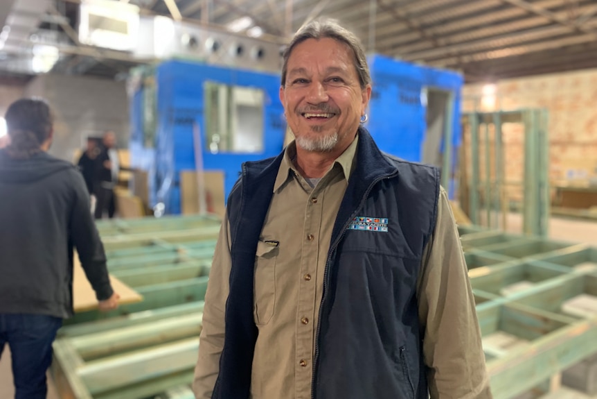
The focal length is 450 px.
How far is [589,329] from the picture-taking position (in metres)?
2.71

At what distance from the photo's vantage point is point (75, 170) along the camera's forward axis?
2.03 metres

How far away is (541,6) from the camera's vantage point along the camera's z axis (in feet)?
24.9

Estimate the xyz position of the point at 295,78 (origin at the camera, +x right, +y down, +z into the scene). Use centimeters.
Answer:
(-1, -33, 121)

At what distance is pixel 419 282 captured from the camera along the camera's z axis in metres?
1.14

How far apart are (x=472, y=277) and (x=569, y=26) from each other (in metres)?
6.11

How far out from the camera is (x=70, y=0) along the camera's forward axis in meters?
5.31

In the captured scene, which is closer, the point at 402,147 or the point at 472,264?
the point at 472,264

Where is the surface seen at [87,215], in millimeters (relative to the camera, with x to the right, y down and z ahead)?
(-959, 72, 2033)

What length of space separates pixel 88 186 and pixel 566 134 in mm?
10869

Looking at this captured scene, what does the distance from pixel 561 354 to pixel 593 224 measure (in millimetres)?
8384

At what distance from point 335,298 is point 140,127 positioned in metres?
7.77

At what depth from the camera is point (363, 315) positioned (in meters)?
1.06

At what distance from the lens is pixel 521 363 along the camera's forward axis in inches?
89.0

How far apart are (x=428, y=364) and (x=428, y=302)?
18 cm

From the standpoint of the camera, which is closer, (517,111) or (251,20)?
(517,111)

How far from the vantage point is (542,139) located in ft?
21.6

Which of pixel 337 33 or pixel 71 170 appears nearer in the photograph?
pixel 337 33

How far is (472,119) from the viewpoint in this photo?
7.29 m

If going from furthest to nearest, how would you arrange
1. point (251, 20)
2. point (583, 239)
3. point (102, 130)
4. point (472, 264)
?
point (102, 130) → point (251, 20) → point (583, 239) → point (472, 264)

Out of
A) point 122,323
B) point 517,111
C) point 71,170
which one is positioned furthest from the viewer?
point 517,111

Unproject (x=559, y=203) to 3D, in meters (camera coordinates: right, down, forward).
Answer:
(6.46, 0.10, 11.08)

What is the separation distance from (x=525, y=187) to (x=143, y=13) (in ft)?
20.4
